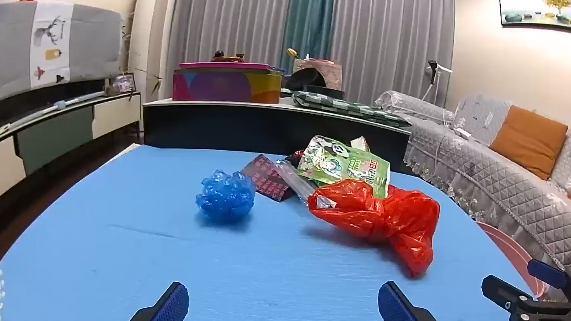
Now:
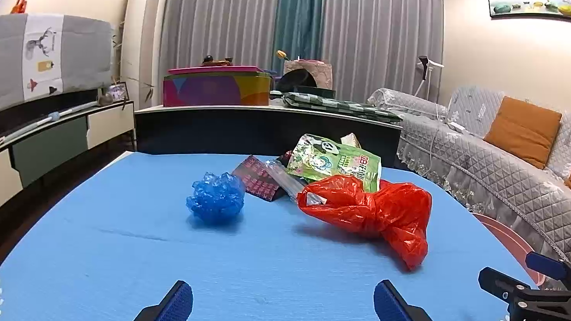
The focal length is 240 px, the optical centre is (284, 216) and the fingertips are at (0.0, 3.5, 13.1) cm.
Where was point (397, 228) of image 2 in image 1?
[404, 235]
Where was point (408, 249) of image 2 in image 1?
[415, 256]
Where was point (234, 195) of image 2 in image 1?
[245, 195]
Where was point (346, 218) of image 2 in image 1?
[355, 222]
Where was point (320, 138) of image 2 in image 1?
[330, 141]
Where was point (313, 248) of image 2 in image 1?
[321, 252]
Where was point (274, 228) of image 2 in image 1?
[283, 230]
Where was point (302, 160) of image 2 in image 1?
[313, 162]
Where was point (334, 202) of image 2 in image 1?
[344, 206]
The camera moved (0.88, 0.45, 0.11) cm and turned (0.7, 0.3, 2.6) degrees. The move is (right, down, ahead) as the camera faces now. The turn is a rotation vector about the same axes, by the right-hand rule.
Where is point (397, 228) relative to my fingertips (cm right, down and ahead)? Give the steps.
Same point in image 1: (404, 235)
Lens distortion: too large to triangulate
Depth by eye ≈ 21.2 cm
Right of the camera ≈ 10.9 cm
Down from the camera ≈ 1.2 cm
Offset = (right, down, depth) - fingertips = (10.9, 1.2, 21.2) - (0.0, 3.5, 13.1) = (10.9, -2.3, 8.1) cm
Between the fingers? no
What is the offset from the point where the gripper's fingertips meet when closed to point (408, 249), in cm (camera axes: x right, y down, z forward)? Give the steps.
Same point in image 1: (415, 256)
Lens distortion: too large to triangulate
Depth by eye ≈ 19.8 cm
Right of the camera ≈ 11.5 cm
Down from the camera ≈ 3.1 cm
Offset = (right, down, depth) - fingertips = (11.5, 3.1, 19.8) - (0.0, 3.5, 13.1) = (11.5, -0.4, 6.7) cm
Between the fingers? no
